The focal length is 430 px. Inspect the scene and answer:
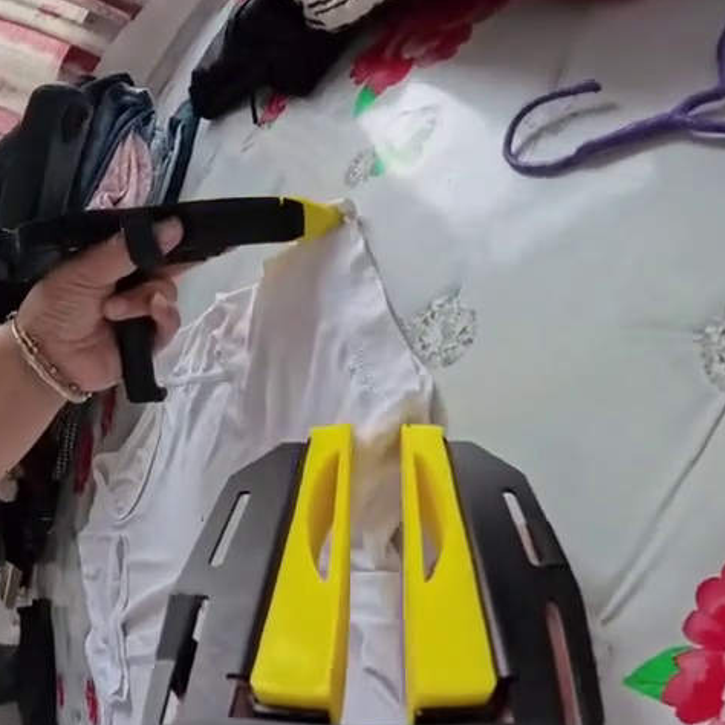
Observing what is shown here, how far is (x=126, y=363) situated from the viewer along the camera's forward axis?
0.748 ft

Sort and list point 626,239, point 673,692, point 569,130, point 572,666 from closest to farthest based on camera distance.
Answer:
point 572,666 < point 673,692 < point 626,239 < point 569,130

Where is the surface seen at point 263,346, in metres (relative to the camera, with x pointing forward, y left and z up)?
(0.254, 0.059, 0.011)

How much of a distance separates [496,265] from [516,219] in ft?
0.072

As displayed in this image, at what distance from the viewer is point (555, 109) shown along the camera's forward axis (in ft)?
0.551

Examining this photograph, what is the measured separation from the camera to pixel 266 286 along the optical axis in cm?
26.5

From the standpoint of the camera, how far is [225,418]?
27.1cm

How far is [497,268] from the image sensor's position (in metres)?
0.167

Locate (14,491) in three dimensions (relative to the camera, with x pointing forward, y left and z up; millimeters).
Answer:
(618, 657, -213)

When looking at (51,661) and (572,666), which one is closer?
(572,666)

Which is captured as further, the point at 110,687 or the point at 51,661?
the point at 51,661

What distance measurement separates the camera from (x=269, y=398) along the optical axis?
24.0 centimetres

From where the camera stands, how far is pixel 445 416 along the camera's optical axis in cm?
16.4

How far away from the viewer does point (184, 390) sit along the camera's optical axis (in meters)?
0.328

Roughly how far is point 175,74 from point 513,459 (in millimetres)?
1360

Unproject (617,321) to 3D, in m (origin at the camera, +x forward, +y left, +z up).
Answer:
(0.129, -0.084, 0.016)

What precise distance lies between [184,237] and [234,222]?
27 mm

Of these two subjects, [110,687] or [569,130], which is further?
[110,687]

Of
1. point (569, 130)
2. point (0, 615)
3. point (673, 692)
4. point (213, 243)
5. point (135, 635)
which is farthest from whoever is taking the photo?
point (0, 615)

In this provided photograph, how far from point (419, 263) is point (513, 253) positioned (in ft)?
0.152

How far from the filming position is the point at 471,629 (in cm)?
6.0

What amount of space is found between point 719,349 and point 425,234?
0.437ft

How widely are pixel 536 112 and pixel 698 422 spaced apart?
0.495 feet
